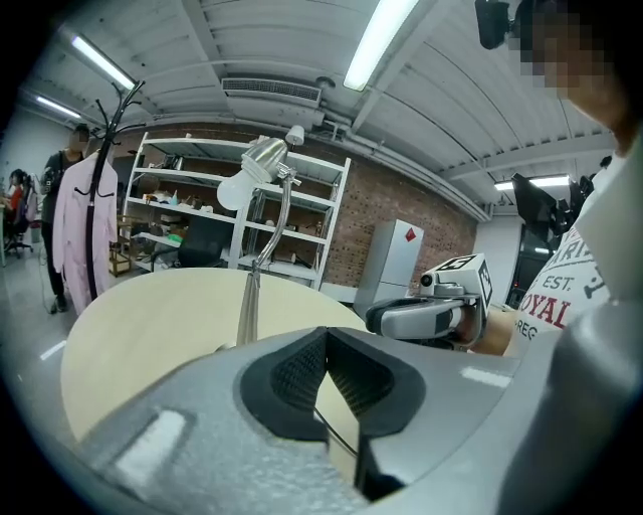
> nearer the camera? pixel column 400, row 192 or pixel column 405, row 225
Pixel column 405, row 225
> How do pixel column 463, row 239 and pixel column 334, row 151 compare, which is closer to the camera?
Pixel column 334, row 151
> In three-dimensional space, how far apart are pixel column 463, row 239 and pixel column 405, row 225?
2.33 metres
